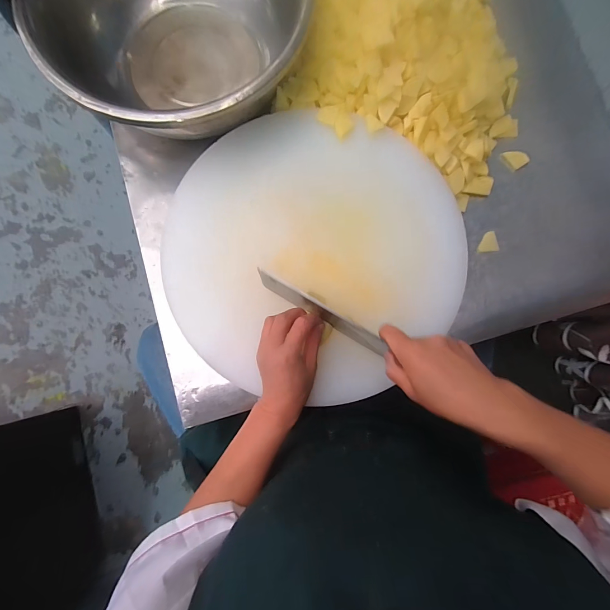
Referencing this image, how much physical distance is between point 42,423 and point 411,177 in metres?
1.19

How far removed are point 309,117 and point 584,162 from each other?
44.9cm

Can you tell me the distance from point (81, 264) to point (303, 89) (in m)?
1.06

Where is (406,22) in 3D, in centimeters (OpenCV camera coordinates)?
(14.5, -40.6, 45.5)

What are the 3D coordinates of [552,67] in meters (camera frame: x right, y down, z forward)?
(0.416, -0.399, 0.534)

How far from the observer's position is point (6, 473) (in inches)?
32.15

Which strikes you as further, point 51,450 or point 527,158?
point 51,450

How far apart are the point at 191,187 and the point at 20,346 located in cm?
109.7

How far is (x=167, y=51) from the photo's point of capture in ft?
1.80

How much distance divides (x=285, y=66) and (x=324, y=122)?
0.304 ft

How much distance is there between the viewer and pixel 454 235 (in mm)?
462

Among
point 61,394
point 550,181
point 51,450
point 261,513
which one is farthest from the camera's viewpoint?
point 61,394

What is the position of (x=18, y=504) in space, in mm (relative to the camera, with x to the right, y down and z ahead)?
(-754, 524, 834)

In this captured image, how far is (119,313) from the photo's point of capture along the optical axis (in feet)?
3.71

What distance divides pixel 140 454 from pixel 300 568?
3.671 ft

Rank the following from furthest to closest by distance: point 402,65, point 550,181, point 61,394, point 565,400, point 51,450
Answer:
point 61,394
point 51,450
point 565,400
point 550,181
point 402,65

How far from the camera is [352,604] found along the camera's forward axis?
0.555 ft

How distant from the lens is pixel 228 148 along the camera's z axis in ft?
1.51

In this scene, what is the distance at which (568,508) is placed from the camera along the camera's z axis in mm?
328

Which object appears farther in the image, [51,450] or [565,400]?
[51,450]

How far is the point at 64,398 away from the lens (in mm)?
1077

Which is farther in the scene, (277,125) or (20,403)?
(20,403)

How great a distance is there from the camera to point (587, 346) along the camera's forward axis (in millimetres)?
602
